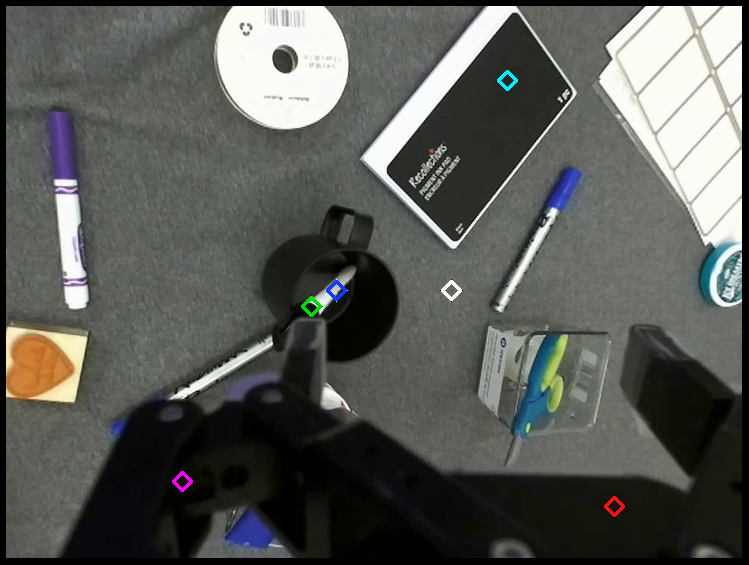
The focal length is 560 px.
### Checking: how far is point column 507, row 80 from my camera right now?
approximately 50.1 centimeters

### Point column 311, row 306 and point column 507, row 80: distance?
approximately 28.1 centimeters

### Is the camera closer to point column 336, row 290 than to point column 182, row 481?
nope

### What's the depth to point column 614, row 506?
approximately 8.9 centimeters

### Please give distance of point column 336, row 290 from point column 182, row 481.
approximately 31.4 centimeters

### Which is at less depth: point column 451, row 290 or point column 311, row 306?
point column 311, row 306

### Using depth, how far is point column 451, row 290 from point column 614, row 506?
approximately 45.4 centimeters

